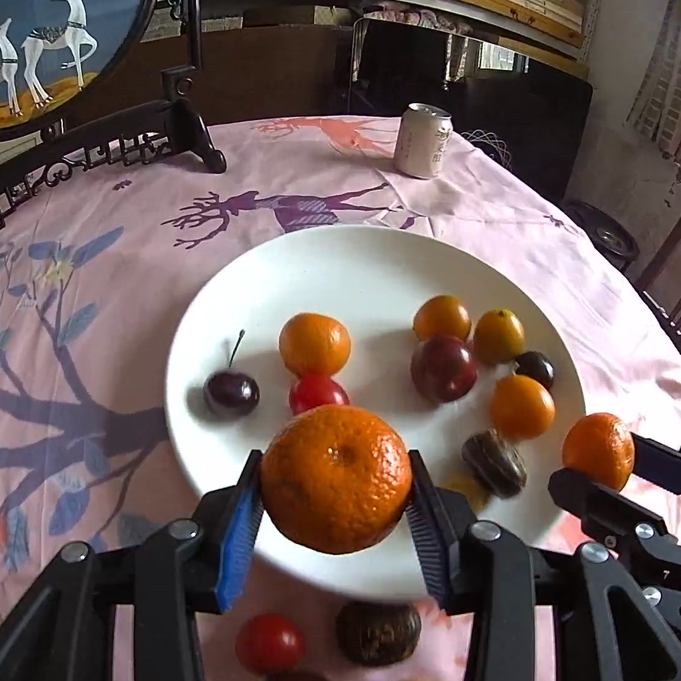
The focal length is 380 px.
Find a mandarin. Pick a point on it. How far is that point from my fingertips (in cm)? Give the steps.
Where the fingertips would meet: pixel (332, 460), depth ≈ 13.1 cm
Mandarin: pixel (338, 467), depth ≈ 9.6 cm
Ahead = object depth - fingertip depth = 9.6 - 13.1 = -3.5 cm
Right of the fingertips ≈ 0.2 cm
Down from the fingertips ≈ -0.7 cm
Total distance = sqrt(ahead^2 + right^2 + down^2) = sqrt((-3.5)^2 + 0.2^2 + (-0.7)^2) = 3.6 cm
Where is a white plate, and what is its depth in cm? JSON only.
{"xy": [362, 275], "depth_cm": 27.8}
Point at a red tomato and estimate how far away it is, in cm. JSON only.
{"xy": [269, 642], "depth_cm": 12.5}
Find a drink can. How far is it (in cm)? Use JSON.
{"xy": [426, 125], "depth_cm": 37.4}
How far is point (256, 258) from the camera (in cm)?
25.0
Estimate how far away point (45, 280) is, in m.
0.266
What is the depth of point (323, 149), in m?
0.456
